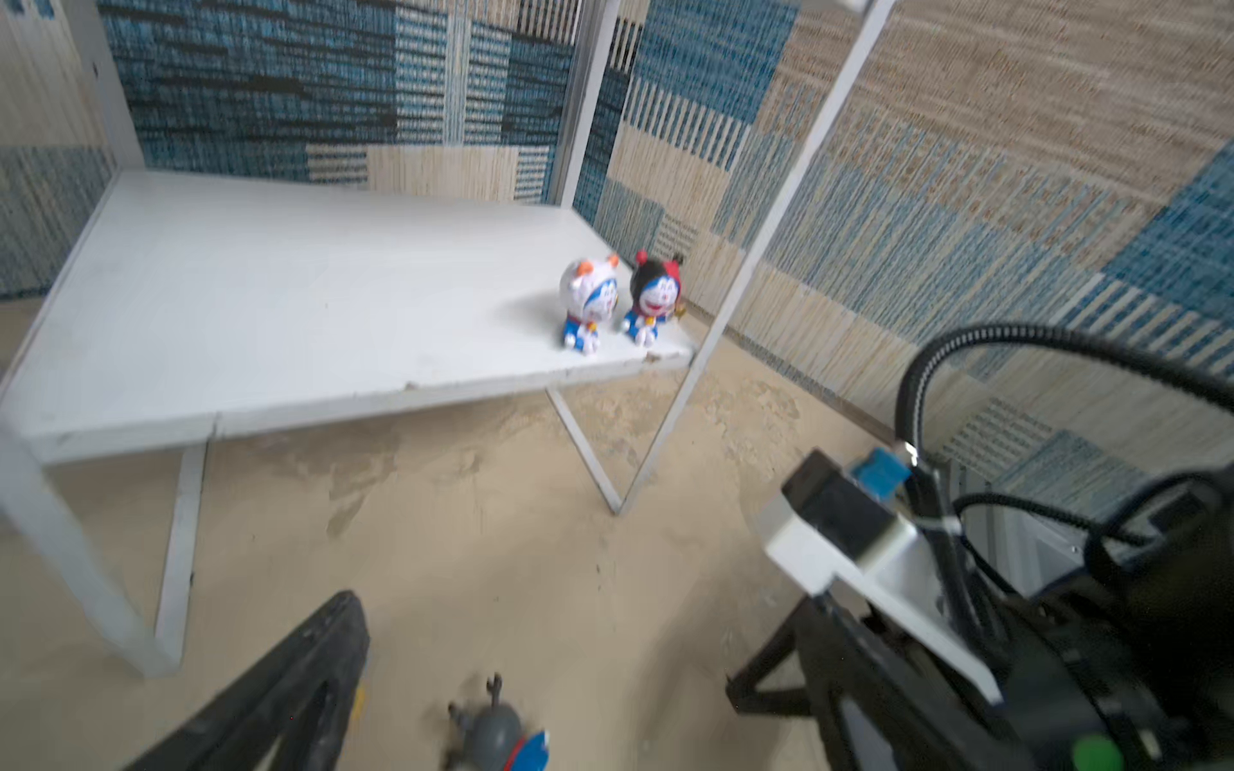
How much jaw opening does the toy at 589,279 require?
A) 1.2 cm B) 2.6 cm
B) 2.6 cm
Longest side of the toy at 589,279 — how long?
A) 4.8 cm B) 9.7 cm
A) 4.8 cm
